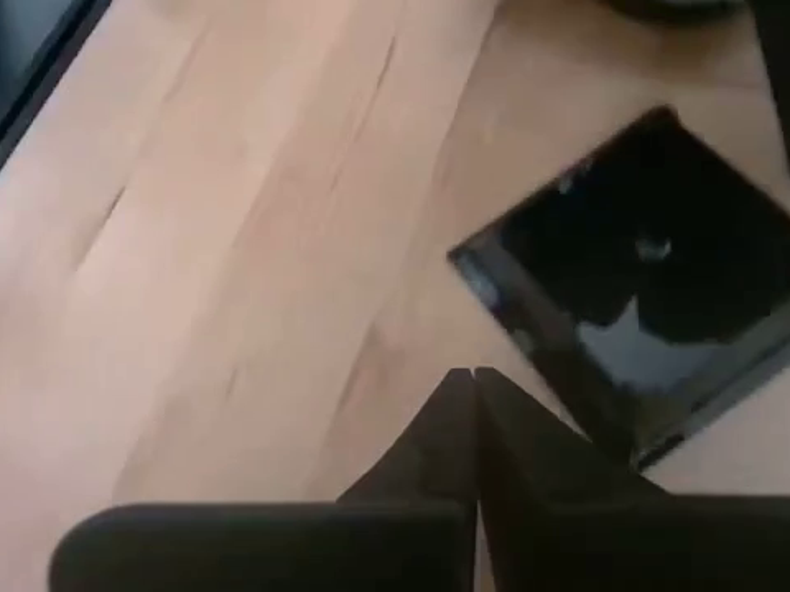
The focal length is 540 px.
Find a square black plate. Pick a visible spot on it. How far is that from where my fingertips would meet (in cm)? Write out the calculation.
Where the fingertips would meet: pixel (476, 392), depth ≈ 10.9 cm
Square black plate: pixel (660, 286), depth ≈ 10.6 cm
Ahead = object depth - fingertip depth = 10.6 - 10.9 = -0.3 cm
Right of the fingertips ≈ 3.6 cm
Down from the fingertips ≈ -2.1 cm
Total distance = sqrt(ahead^2 + right^2 + down^2) = sqrt((-0.3)^2 + 3.6^2 + (-2.1)^2) = 4.2 cm
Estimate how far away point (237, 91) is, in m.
0.164
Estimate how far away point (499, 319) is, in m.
0.113
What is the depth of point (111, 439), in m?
0.130
